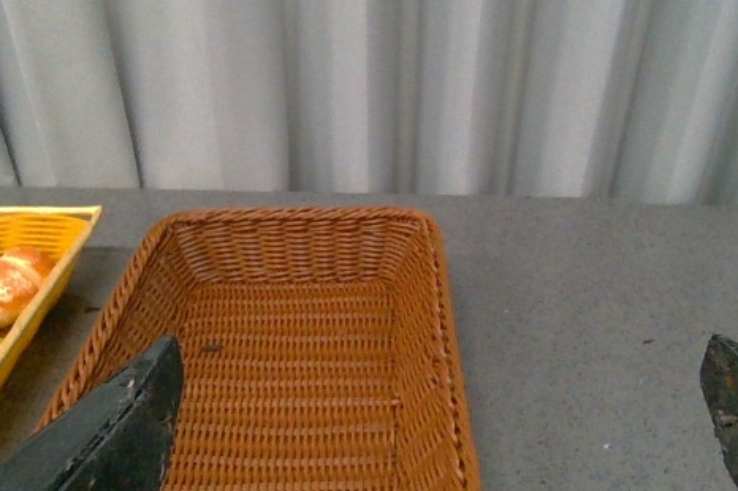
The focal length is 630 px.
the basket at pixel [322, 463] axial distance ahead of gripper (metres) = 0.191
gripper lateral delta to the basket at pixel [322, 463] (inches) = 1.7 left
